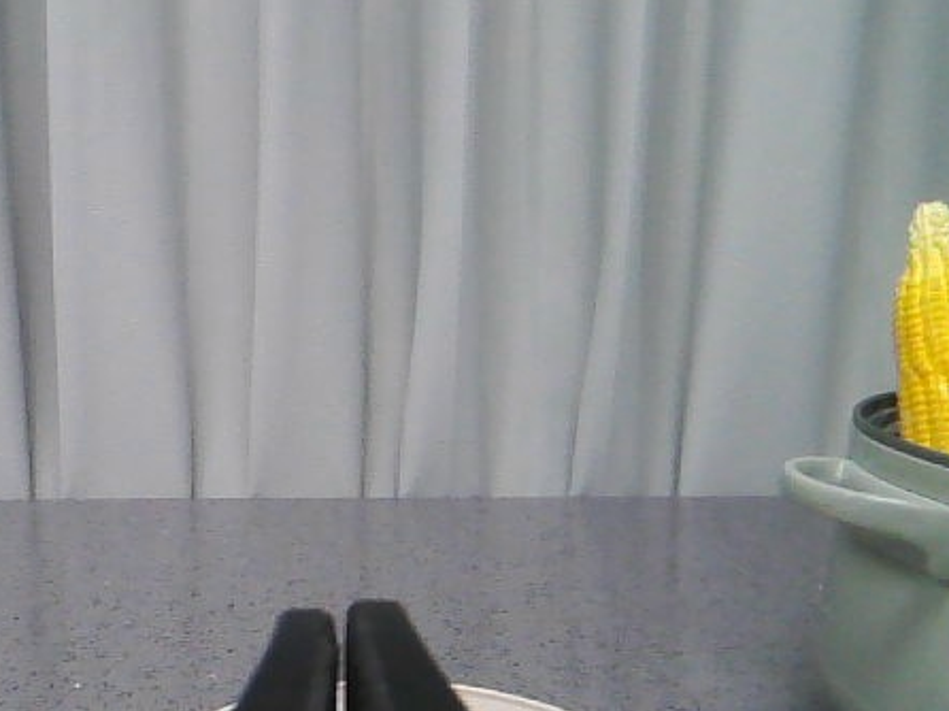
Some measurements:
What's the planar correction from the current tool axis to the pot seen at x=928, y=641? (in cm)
Go 20.3 centimeters right and 13.1 centimeters down.
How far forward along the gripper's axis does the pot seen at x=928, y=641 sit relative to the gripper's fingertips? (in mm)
About 199 millimeters along the axis.
